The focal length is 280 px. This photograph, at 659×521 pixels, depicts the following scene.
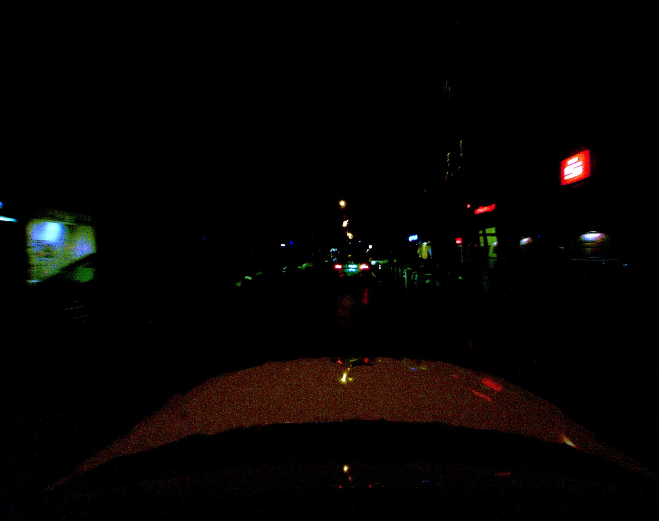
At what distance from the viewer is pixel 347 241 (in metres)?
16.5

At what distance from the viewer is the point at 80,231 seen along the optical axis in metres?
10.7

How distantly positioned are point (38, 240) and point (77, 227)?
1396 millimetres

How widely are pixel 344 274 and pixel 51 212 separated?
12.1m

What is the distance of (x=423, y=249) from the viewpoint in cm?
4095

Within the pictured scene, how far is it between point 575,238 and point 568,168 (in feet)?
13.8

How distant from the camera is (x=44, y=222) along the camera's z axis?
31.4 feet

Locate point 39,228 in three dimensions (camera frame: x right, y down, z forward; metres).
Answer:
(-9.12, -1.02, 9.59)

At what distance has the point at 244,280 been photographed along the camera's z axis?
1454 centimetres

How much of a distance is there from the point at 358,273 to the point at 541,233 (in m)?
9.05

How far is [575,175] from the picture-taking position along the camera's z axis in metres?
8.16

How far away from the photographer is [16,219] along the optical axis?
27.0ft

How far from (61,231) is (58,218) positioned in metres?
0.45

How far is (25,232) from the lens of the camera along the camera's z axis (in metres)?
8.39

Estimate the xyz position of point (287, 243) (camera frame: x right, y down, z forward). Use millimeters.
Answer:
(-5706, -2408, 40437)

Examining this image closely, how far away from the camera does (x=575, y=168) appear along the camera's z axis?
812cm

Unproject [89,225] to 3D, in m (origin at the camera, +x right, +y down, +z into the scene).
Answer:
(-8.54, -1.25, 10.71)
